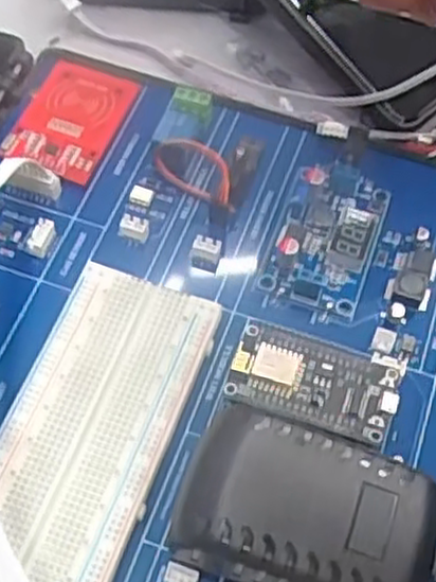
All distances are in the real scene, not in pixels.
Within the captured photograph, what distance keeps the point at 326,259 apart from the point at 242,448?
10.5 cm

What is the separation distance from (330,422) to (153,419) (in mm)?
61

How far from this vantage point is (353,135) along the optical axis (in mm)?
342

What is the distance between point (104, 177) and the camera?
339mm

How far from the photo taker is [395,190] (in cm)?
34.6

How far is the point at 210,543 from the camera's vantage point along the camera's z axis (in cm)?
22.6

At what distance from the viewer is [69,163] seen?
1.109ft

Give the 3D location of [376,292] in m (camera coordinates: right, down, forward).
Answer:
(0.062, 0.001, 0.313)

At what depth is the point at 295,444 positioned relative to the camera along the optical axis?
0.240 m

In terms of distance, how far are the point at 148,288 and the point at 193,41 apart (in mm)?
188

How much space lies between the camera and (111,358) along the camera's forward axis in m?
0.283

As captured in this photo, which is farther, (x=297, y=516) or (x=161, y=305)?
(x=161, y=305)

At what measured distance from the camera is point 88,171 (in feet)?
1.113

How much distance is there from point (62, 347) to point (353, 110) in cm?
19.5

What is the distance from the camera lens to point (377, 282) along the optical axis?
31.8cm

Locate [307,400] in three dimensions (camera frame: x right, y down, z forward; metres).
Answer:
(0.031, 0.038, 0.273)

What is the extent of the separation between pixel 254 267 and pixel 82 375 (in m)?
0.083

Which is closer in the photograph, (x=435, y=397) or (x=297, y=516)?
(x=297, y=516)

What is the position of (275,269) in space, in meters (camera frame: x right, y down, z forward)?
(0.023, -0.008, 0.317)

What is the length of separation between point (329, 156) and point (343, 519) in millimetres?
169
